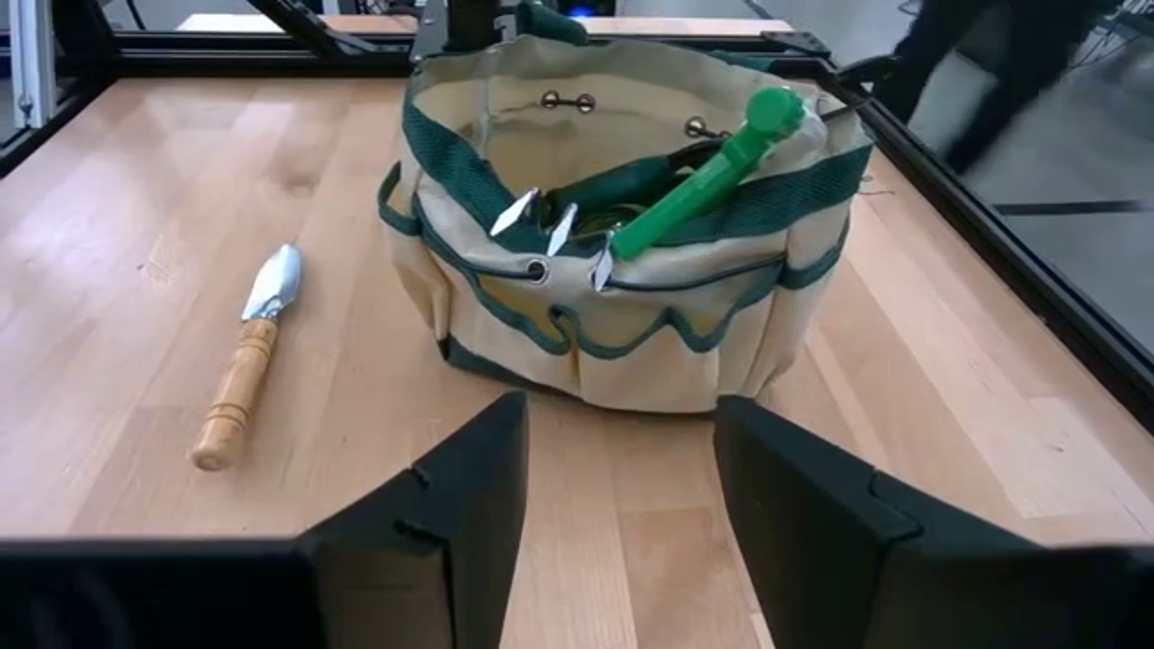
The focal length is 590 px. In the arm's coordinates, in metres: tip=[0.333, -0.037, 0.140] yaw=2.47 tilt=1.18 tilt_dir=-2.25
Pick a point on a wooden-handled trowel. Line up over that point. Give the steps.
Wooden-handled trowel: pixel (278, 278)
Where the gripper would land: below the image
Offset right in the image ≈ -0.183 m
Offset up in the image ≈ 0.202 m
Image right, in the arm's axes = (cos(yaw), sin(yaw)) = (cos(2.47), sin(2.47)) = (-0.783, 0.622)
Image up, in the arm's axes = (-sin(yaw), cos(yaw)) = (-0.622, -0.783)
Move = offset right × image right + offset up × image up = -0.183 × (-0.783, 0.622) + 0.202 × (-0.622, -0.783) = (0.018, -0.272) m
Goal = tip + move = (0.333, -0.037) + (0.018, -0.272) = (0.351, -0.309) m
Length of the move = √(0.018² + (-0.272)²) = 0.273 m
Lined up already (within 0.02 m)? 0.273 ≥ 0.02, so no
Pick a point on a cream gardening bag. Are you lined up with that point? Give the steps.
Cream gardening bag: pixel (682, 336)
Where the gripper would land: below the image
Offset right in the image ≈ 0.034 m
Offset up in the image ≈ 0.101 m
Image right, in the arm's axes = (cos(yaw), sin(yaw)) = (cos(2.47), sin(2.47)) = (-0.783, 0.622)
Image up, in the arm's axes = (-sin(yaw), cos(yaw)) = (-0.622, -0.783)
Move = offset right × image right + offset up × image up = 0.034 × (-0.783, 0.622) + 0.101 × (-0.622, -0.783) = (-0.089, -0.058) m
Goal = tip + move = (0.333, -0.037) + (-0.089, -0.058) = (0.244, -0.095) m
Length of the move = √((-0.089)² + (-0.058)²) = 0.106 m
Lined up (within 0.02 m)? 0.106 ≥ 0.02, so no
